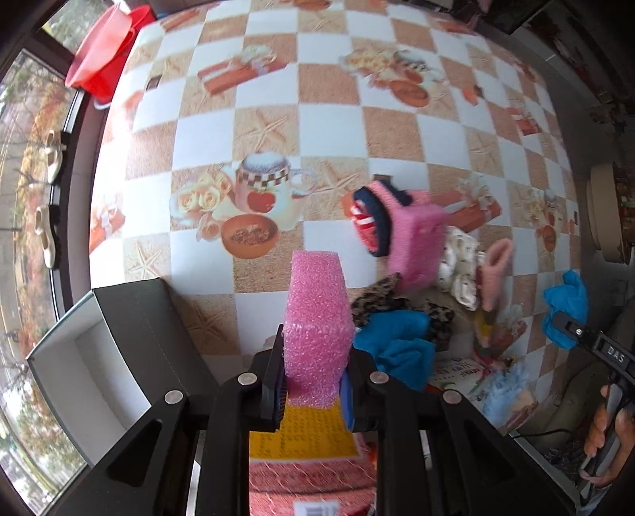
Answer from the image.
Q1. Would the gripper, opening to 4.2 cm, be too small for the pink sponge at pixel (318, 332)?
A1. Nope.

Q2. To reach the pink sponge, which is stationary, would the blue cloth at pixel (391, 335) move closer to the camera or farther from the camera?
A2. Closer.

